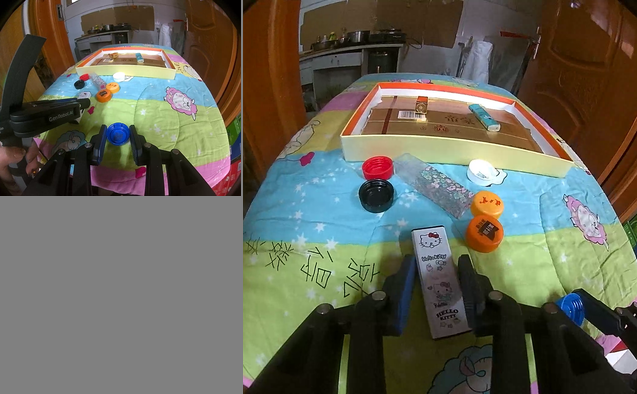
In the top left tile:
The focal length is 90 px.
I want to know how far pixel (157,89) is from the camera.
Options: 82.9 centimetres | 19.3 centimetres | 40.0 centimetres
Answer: 19.3 centimetres
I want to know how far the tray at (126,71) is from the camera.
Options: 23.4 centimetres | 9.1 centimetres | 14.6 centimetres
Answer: 23.4 centimetres
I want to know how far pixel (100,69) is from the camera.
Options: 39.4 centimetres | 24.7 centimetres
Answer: 24.7 centimetres
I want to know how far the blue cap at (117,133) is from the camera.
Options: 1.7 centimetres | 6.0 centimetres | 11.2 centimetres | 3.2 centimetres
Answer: 11.2 centimetres
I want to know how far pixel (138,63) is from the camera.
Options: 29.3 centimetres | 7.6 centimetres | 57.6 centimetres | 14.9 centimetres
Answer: 29.3 centimetres
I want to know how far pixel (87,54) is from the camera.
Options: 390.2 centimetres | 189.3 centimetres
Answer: 189.3 centimetres
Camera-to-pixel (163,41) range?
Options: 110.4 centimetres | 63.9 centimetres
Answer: 110.4 centimetres
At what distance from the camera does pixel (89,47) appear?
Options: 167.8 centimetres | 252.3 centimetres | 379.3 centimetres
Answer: 167.8 centimetres
